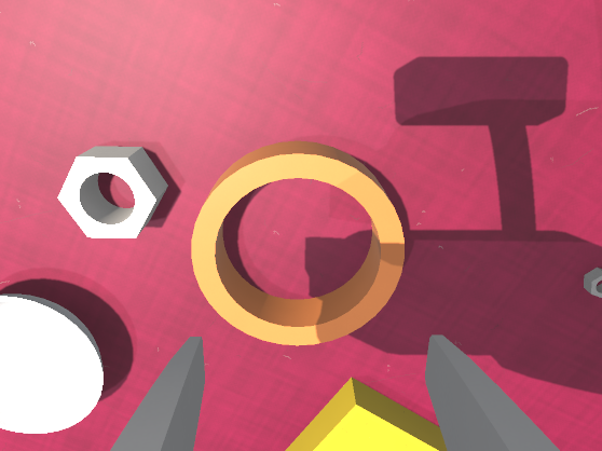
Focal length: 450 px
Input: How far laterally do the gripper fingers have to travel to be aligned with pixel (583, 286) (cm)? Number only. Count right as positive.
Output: +14.9
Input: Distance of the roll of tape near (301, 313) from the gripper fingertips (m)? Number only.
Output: 0.099
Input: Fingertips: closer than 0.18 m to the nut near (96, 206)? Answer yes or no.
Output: yes
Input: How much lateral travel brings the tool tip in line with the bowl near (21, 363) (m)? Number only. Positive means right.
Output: -0.156
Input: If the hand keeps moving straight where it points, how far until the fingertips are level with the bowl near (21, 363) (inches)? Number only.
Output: 4.0
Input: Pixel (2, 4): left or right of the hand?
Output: left
